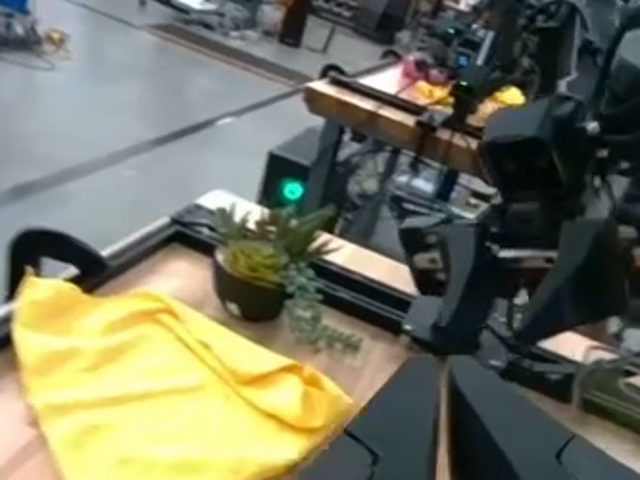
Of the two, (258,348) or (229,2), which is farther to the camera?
(229,2)

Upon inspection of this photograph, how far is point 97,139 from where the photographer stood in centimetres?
322.5

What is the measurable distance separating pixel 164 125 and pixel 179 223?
2.948 meters

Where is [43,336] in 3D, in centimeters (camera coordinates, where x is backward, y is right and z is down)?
(-55.1, -23.2, 8.3)

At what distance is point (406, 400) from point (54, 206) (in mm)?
2691

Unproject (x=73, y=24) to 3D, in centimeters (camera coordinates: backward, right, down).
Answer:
(-486.4, -177.1, -156.8)

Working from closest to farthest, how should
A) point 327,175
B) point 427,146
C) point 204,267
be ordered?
point 204,267, point 427,146, point 327,175

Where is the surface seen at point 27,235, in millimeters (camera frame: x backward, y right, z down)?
(-650, -285, -3)

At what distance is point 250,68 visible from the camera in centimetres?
512.5

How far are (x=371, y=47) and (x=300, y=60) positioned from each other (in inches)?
24.01

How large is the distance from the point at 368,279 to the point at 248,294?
19.0cm

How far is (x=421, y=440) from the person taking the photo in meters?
0.070

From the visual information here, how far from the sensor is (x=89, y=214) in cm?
256.3

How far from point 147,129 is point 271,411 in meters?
3.144

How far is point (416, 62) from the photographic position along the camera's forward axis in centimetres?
213.3

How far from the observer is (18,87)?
11.694ft

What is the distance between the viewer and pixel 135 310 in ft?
2.048

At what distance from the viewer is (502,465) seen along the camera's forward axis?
66 millimetres

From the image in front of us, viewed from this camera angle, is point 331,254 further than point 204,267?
Yes

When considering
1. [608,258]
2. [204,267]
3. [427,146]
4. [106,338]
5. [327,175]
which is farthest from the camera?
[327,175]

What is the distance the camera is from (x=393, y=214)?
2.698m

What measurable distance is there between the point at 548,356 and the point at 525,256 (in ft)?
1.227

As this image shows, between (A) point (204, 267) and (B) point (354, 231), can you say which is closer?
(A) point (204, 267)
